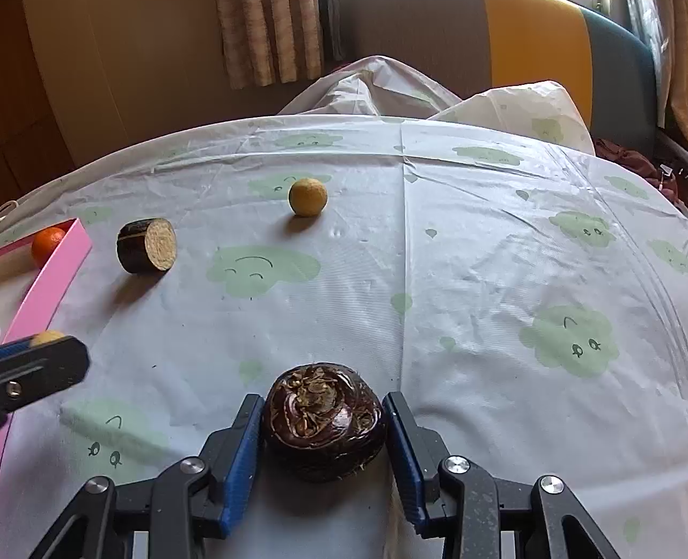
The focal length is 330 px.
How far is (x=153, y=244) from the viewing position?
176 mm

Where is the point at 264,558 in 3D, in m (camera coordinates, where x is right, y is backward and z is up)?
(-0.025, -0.077, -0.090)

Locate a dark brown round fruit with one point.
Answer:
[324, 435]

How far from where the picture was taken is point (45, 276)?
0.161 metres

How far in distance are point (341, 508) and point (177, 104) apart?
1416 millimetres

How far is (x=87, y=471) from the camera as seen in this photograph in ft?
0.308

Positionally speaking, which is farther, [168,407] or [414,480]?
[168,407]

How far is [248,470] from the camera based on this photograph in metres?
0.080

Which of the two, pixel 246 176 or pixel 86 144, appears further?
pixel 86 144

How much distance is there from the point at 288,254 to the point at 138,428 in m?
0.125

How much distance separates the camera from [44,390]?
7.4cm

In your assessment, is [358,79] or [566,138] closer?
[566,138]

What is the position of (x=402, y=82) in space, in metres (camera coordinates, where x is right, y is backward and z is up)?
(0.127, -0.597, 0.414)

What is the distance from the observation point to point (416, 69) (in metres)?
0.777

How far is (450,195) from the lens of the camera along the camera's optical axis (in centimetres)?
23.1

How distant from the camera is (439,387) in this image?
0.409 feet

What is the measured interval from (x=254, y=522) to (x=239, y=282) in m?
0.125

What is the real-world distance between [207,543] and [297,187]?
20.1cm
